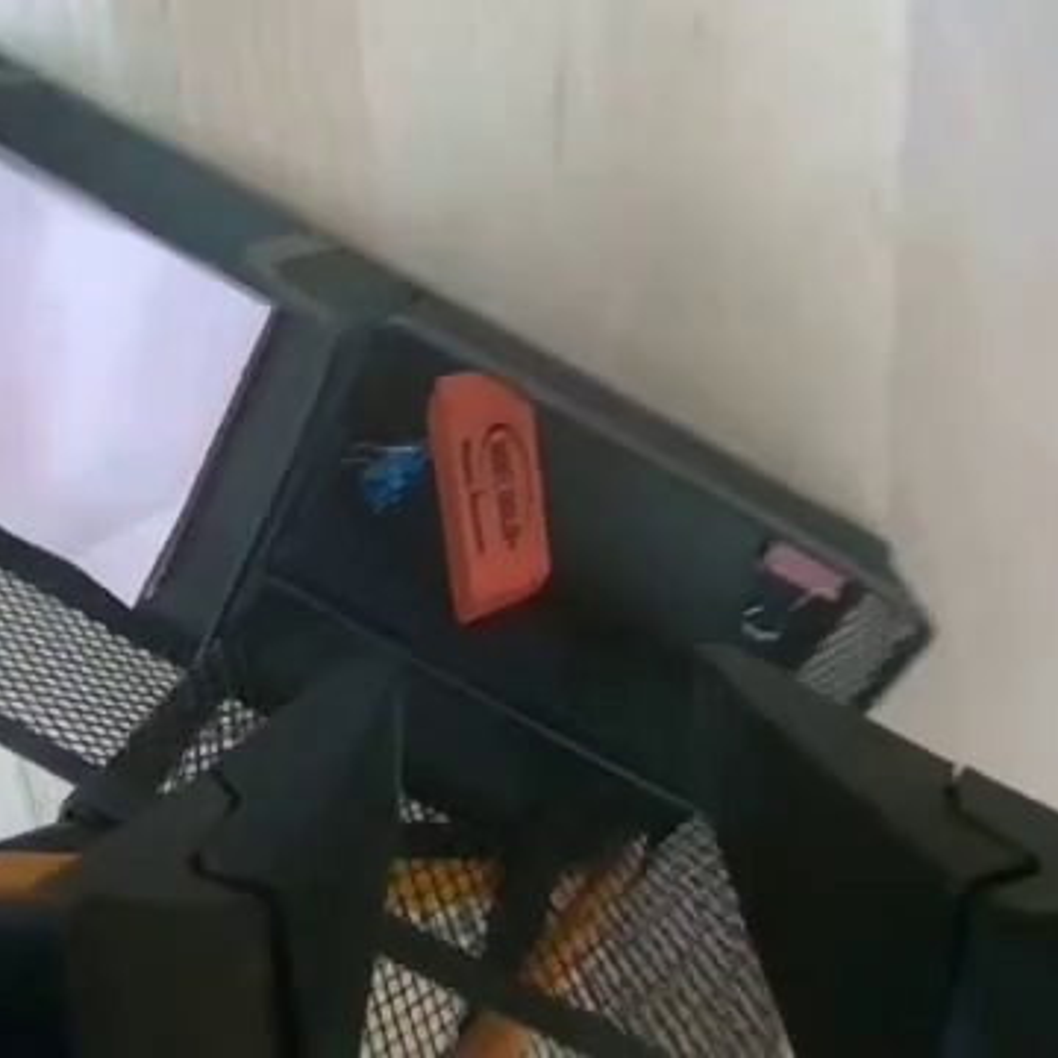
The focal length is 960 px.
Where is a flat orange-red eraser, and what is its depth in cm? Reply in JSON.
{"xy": [495, 536], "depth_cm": 18.1}
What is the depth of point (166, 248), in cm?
18.7
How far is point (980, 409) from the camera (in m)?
0.174
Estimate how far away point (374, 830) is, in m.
0.075
